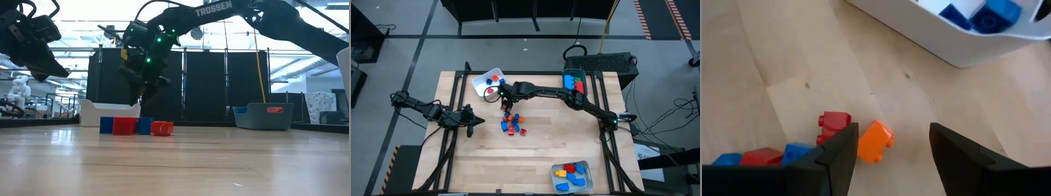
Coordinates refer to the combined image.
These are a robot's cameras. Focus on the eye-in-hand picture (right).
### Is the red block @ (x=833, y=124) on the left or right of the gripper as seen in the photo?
Left.

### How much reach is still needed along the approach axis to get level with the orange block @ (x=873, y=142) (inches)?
About 1.0 inches.

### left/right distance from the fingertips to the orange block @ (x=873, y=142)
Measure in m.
Left: 0.013 meters.

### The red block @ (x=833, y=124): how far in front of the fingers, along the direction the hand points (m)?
About 0.031 meters.

